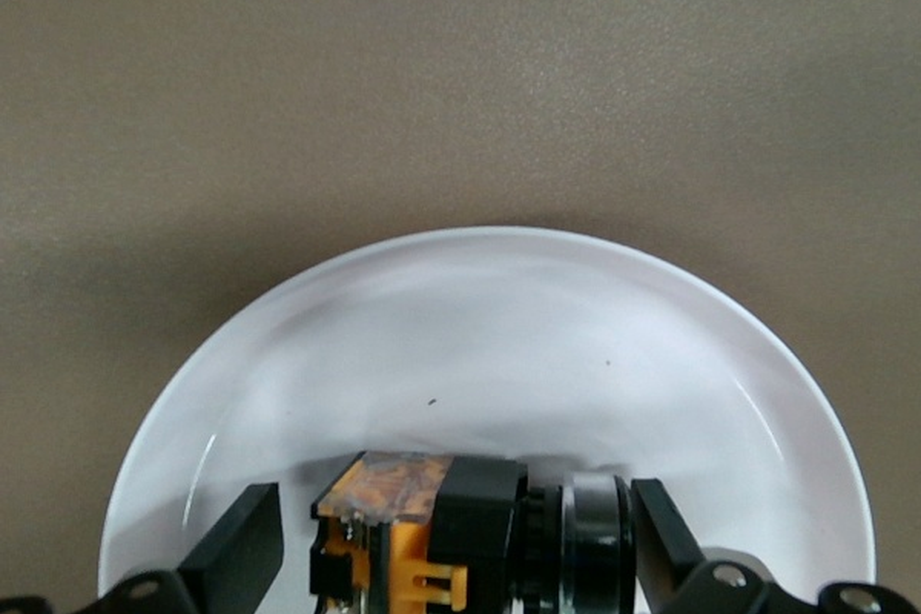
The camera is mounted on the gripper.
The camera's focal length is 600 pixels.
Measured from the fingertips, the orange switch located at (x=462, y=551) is 4 cm away.
